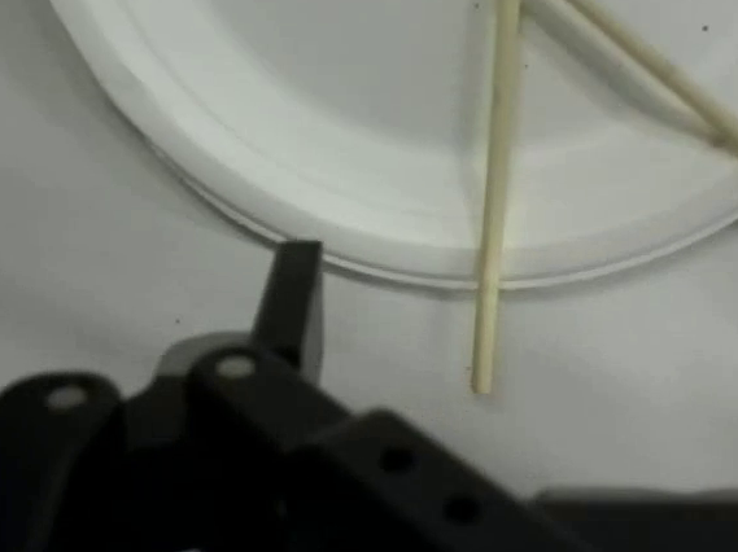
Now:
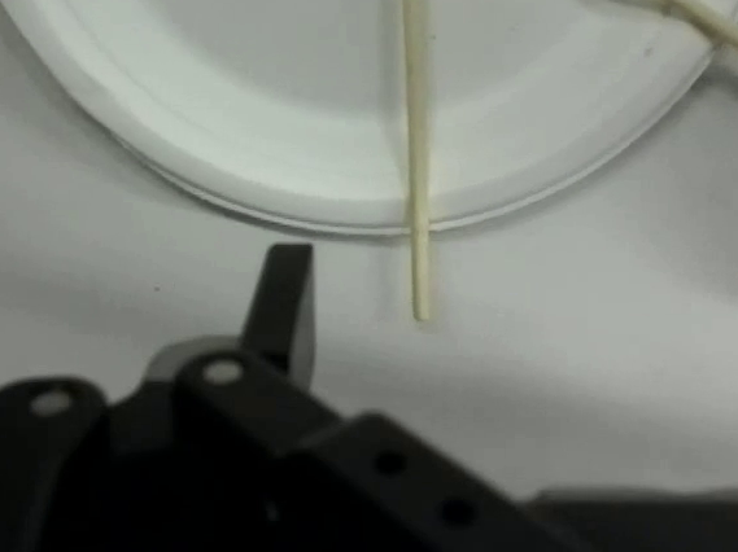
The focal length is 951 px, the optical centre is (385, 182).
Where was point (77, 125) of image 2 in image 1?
[109, 127]
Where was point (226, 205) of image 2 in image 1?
[267, 235]
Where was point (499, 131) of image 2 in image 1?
[593, 181]
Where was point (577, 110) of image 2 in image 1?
[689, 166]
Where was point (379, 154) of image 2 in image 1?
[450, 196]
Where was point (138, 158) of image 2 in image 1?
[173, 172]
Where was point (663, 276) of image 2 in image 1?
out of view
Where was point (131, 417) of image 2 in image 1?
on the gripper
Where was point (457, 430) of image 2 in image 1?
hidden
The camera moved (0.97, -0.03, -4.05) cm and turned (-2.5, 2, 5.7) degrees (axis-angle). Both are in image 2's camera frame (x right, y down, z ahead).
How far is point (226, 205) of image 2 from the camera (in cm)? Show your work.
In image 1: (267, 235)
Lens distortion: small
Corrected for the turn = (267, 235) rotated by (2.5, -2, -5.7) degrees = (237, 207)
Disparity in x = 237 - 226 = 11 px
Pixels from centre = 237 - 385 = -148 px
Depth = (focal length * move right - pixels from centre * move ahead) / disparity = (951 * 0.97 - (-148) * (-4.05)) / 11 = (922.47 - 599.4) / 11 = 323.07 / 11 = 29.4 cm
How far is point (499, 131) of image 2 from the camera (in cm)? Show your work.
In image 1: (593, 181)
Lens distortion: small
Corrected for the turn = (593, 181) rotated by (2.5, -2, -5.7) degrees = (556, 121)
Disparity in x = 556 - 499 = 57 px
Pixels from centre = 556 - 385 = 171 px
Depth = (focal length * move right - pixels from centre * move ahead) / disparity = (951 * 0.97 - 171 * (-4.05)) / 57 = (922.47 - (-692.55)) / 57 = 1615.02 / 57 = 28.3 cm
